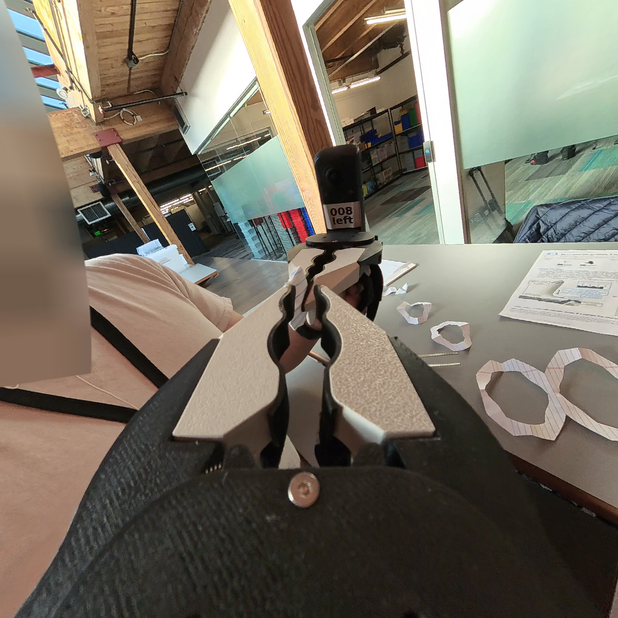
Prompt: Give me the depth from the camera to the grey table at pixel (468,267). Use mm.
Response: approximately 686 mm

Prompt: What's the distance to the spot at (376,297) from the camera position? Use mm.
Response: approximately 282 mm

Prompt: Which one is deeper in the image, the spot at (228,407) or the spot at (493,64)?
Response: the spot at (493,64)

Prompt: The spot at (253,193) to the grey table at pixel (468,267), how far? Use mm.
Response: approximately 4477 mm

